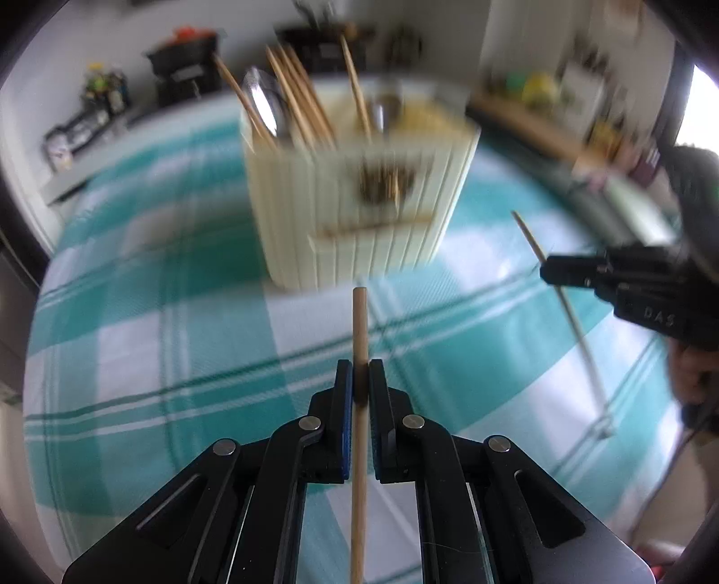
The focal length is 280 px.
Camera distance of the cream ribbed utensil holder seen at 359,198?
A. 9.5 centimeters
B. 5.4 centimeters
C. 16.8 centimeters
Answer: C. 16.8 centimeters
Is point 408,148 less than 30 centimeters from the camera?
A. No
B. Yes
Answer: B. Yes
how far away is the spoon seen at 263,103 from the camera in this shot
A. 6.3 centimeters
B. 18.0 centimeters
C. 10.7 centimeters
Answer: B. 18.0 centimeters
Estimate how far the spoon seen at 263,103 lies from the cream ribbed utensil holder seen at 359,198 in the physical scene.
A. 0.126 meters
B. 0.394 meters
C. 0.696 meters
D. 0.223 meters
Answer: A. 0.126 meters
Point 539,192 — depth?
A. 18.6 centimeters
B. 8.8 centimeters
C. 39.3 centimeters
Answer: C. 39.3 centimeters
